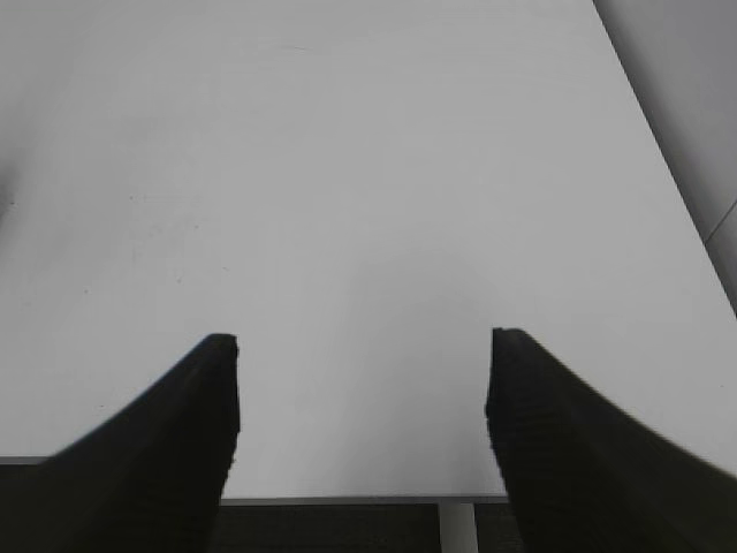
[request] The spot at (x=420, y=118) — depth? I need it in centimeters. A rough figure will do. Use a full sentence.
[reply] Relative to the camera, the spot at (x=420, y=118) sits at a depth of 50 cm.
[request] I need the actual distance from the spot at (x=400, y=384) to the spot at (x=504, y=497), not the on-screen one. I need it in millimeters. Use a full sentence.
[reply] The Euclidean distance from the spot at (x=400, y=384) to the spot at (x=504, y=497) measures 88 mm.
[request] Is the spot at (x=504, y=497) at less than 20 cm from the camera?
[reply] Nope.
